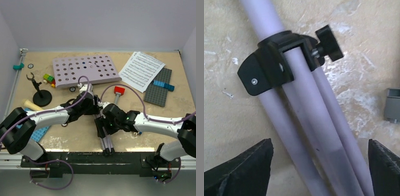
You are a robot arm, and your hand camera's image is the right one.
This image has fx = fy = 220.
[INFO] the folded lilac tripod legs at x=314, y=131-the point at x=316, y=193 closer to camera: The folded lilac tripod legs at x=314, y=131.
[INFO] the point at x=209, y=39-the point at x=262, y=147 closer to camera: The point at x=262, y=147.
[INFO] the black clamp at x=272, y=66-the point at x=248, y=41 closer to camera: The black clamp at x=272, y=66.
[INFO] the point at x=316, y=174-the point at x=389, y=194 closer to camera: The point at x=389, y=194.
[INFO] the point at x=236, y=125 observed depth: 18 cm.
